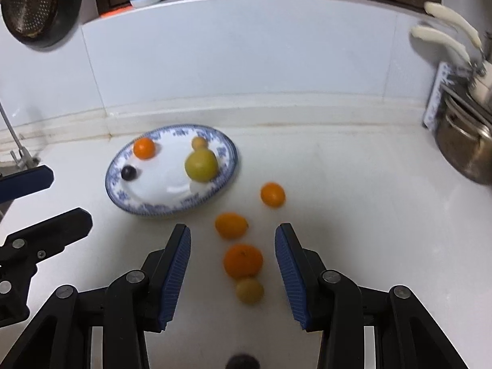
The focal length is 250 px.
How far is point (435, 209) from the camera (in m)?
0.283
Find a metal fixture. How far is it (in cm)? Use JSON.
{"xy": [24, 161], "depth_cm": 42.4}
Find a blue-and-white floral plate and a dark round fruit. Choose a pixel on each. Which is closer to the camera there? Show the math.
Blue-and-white floral plate: pixel (160, 188), depth ~ 36.0 cm
Dark round fruit: pixel (241, 368), depth ~ 15.6 cm
Depths: 15.6 < 36.0
Closer to the camera: dark round fruit
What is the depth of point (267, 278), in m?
0.247
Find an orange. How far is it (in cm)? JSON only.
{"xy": [243, 259], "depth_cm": 23.5}
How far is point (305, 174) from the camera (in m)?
0.366
